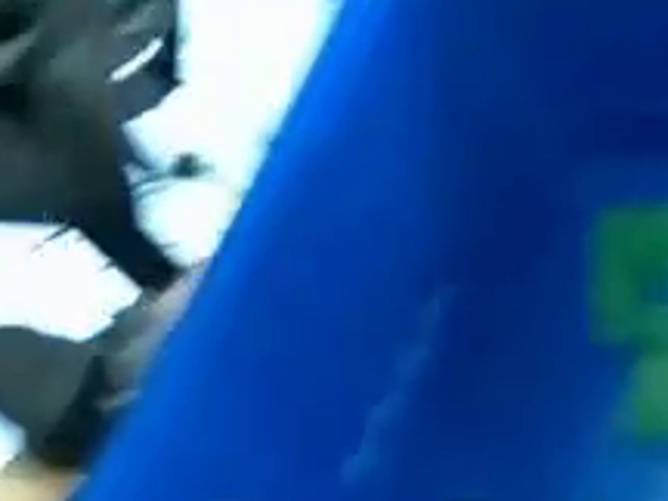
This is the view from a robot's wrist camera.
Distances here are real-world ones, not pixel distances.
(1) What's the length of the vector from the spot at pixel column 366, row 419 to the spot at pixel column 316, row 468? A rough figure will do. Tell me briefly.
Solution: Roughly 4 cm.
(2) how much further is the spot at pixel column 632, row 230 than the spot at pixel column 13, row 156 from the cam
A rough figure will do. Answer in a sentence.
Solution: The spot at pixel column 632, row 230 is 24 cm farther back.
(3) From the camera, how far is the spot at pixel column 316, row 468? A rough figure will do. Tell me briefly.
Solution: Around 49 cm.
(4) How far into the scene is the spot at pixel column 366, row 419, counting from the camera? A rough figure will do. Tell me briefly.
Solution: 52 cm or so.
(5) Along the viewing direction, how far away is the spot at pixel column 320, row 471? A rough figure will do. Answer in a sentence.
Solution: I'd say 49 cm.
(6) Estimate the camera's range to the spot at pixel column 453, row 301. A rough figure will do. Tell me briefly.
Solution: Estimated at 56 cm.
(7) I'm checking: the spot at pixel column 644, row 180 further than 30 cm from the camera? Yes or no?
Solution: yes
